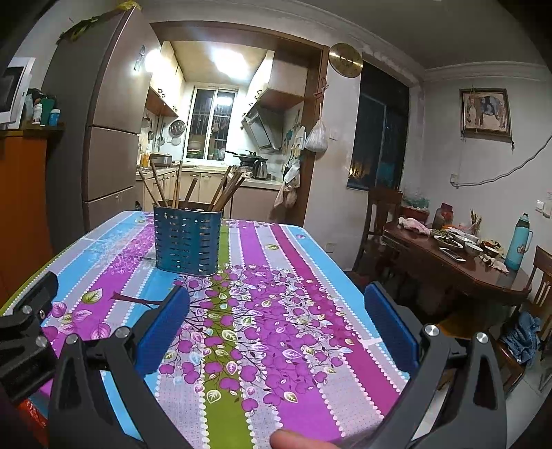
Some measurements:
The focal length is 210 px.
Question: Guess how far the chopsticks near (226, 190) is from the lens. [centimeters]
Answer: 40.8 centimeters.

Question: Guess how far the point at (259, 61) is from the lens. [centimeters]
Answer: 209.9 centimeters.

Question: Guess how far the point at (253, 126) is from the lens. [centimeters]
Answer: 270.6 centimeters.

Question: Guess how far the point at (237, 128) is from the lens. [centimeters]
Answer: 337.4 centimeters.

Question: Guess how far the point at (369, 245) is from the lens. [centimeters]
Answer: 193.2 centimeters.

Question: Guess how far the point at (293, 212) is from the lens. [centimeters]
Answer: 185.4 centimeters.

